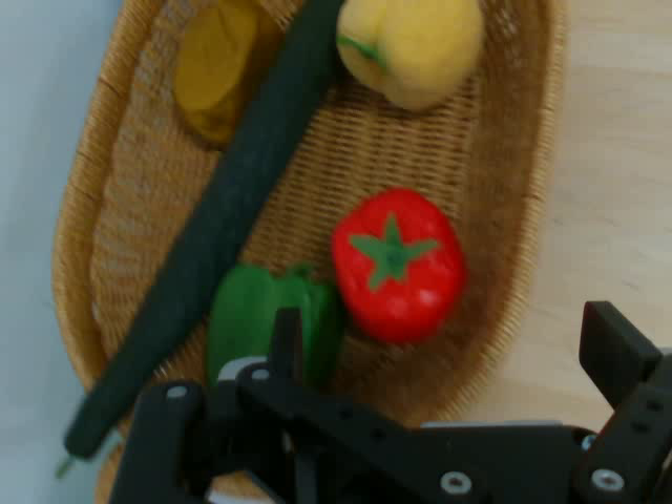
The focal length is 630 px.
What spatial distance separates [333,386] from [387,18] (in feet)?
0.674

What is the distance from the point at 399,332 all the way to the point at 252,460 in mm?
186

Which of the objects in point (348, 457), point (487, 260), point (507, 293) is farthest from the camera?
point (487, 260)

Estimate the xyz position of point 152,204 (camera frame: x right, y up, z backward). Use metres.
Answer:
(-0.120, 0.031, -0.417)

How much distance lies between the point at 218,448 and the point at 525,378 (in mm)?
249

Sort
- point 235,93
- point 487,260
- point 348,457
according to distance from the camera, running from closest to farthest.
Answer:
point 348,457 → point 487,260 → point 235,93

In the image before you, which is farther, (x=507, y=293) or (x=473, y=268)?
(x=473, y=268)

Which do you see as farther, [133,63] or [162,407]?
[133,63]

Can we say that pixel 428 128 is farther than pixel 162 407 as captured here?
Yes

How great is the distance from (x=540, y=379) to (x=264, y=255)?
0.587 ft

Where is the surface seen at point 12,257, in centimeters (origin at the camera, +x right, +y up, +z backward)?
(-25.8, -0.5, -51.0)

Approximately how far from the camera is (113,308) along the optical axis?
0.387m

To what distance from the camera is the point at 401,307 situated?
12.12 inches

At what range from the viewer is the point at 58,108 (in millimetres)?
558

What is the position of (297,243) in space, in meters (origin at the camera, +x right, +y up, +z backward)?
(-0.025, 0.005, -0.399)

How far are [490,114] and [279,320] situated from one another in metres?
0.254

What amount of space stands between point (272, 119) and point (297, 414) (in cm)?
27.5

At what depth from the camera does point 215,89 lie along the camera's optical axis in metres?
0.380

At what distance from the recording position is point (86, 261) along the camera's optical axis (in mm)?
379

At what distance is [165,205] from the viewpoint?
0.420m

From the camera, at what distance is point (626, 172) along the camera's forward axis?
36.0 centimetres

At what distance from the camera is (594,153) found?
0.367 metres

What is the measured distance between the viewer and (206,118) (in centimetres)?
38.7
